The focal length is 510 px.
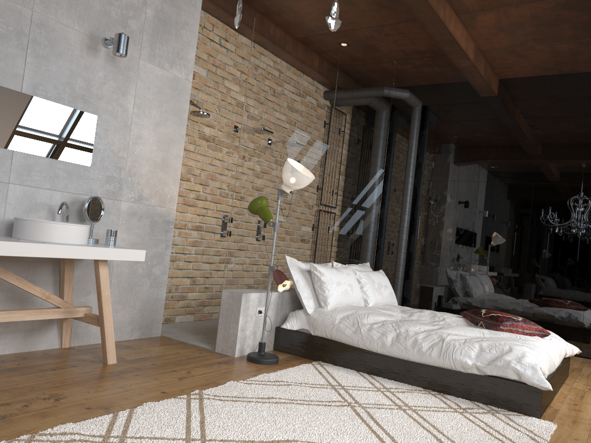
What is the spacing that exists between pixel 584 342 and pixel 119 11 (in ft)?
19.3

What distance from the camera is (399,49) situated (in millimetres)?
6117

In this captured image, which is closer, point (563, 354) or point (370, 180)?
point (563, 354)

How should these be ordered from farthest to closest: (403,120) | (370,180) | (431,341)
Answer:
(403,120) > (370,180) > (431,341)

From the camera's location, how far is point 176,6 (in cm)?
430

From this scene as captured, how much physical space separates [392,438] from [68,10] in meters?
3.39

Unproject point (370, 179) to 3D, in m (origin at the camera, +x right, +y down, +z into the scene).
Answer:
(0.90, -0.50, 6.18)

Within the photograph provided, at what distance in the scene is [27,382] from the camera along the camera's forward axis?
283 centimetres

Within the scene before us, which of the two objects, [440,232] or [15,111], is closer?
[15,111]

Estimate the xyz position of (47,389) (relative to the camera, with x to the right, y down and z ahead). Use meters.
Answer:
(-1.33, 0.90, 2.75)

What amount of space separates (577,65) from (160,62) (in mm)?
4770

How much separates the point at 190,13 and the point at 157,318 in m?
2.64

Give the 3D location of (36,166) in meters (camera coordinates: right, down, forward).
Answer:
(-1.72, -0.36, 3.40)

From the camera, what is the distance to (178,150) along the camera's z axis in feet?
14.5

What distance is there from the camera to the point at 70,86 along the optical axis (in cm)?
356

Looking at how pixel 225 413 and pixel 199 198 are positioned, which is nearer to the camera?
pixel 225 413

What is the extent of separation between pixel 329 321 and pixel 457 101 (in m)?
4.22

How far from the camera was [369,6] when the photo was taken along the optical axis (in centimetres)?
512

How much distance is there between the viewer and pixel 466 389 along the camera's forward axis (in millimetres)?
3475

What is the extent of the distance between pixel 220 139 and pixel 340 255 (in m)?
1.82

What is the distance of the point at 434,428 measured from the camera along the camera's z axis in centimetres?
278

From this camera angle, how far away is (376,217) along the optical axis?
21.0 feet

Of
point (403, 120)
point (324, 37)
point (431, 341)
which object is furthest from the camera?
point (403, 120)
